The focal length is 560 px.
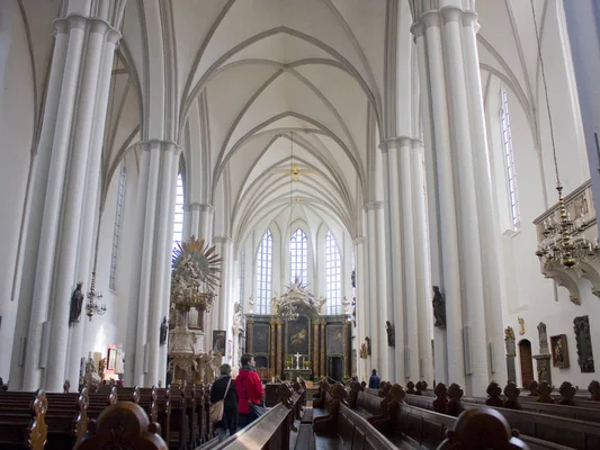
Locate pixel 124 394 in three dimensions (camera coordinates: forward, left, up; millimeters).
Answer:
(8003, 2513, -2424)

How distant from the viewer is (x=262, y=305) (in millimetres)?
38455

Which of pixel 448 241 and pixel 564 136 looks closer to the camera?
pixel 448 241

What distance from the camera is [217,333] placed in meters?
23.2

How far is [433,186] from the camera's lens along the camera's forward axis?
9.54m

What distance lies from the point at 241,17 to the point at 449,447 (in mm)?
17101

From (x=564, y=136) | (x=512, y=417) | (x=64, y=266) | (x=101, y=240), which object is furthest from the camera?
(x=101, y=240)

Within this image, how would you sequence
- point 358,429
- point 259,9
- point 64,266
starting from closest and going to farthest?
point 358,429 < point 64,266 < point 259,9

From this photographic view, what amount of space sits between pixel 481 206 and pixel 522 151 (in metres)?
7.93

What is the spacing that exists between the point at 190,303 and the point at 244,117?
8.04 m

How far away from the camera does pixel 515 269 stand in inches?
661

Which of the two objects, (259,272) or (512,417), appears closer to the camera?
(512,417)

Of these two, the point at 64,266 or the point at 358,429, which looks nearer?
the point at 358,429

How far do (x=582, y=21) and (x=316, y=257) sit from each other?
3429cm

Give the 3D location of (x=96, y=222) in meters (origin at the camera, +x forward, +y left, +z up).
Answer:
(19.82, 7.23, 0.10)

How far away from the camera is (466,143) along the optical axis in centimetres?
931

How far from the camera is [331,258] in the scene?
3915 cm

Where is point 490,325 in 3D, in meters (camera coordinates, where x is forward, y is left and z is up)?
(8.54, -2.86, -1.52)

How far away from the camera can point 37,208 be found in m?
8.88

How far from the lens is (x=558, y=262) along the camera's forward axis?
1208 centimetres

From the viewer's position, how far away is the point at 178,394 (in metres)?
8.66

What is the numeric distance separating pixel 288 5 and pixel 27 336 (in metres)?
12.6

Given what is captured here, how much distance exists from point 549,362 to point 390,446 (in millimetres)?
13768
